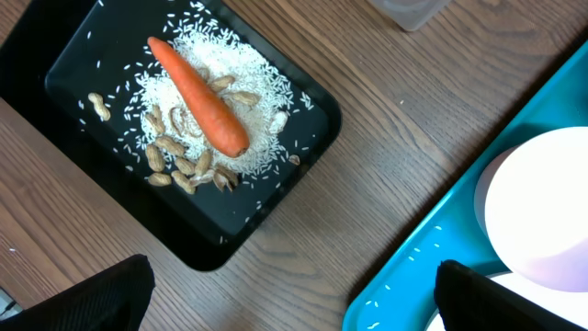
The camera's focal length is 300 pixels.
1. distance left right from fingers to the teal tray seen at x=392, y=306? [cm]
Right 9.2 centimetres.
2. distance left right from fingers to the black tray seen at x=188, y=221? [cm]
Left 10.3 centimetres.
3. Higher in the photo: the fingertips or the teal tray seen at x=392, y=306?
The fingertips.
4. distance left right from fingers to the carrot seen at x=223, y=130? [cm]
Left 5.7 centimetres.
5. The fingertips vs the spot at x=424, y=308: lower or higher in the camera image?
Higher.
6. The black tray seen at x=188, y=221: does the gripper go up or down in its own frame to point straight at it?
Down.
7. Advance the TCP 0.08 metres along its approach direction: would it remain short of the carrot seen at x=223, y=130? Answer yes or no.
Yes.
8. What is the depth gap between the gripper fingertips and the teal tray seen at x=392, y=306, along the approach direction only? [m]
0.120 metres.
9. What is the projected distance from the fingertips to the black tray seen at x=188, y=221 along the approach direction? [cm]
16.7 centimetres.
